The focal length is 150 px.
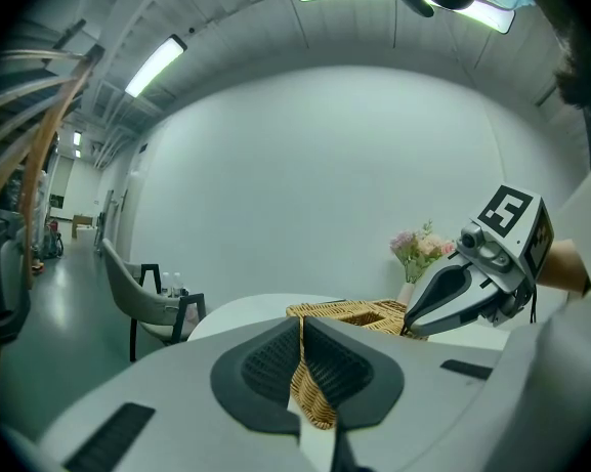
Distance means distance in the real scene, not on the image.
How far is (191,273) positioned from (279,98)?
133.9 centimetres

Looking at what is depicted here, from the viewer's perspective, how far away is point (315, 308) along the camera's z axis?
22.6 cm

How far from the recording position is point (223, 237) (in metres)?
0.862

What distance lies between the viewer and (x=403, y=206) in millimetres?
588

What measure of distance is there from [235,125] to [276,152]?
49.3cm

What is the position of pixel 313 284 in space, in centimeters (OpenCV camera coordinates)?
(8.2, 21.6, 67.1)

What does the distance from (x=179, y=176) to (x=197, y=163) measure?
8.95 inches

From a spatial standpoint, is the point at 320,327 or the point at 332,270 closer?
the point at 320,327

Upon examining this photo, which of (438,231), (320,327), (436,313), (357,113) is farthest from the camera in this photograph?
(357,113)

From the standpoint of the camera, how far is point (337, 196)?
0.683m

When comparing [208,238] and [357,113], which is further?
[208,238]

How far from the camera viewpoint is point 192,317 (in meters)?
0.625

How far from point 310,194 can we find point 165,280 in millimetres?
915

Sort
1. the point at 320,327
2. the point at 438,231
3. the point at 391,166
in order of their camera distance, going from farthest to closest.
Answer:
the point at 391,166 > the point at 438,231 > the point at 320,327

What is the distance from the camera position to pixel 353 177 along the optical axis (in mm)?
668

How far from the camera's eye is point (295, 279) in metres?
0.700

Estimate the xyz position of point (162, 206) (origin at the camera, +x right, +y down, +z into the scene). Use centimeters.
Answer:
(-118.7, -27.3, 114.2)

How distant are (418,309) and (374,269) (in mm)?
505

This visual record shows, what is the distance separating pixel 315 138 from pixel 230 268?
2.777ft

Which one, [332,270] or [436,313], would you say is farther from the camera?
[332,270]

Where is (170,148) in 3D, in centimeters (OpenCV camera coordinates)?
(-130.0, -91.1, 125.5)

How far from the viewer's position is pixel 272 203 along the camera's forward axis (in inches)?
30.76

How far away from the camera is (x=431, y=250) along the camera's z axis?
0.390 metres
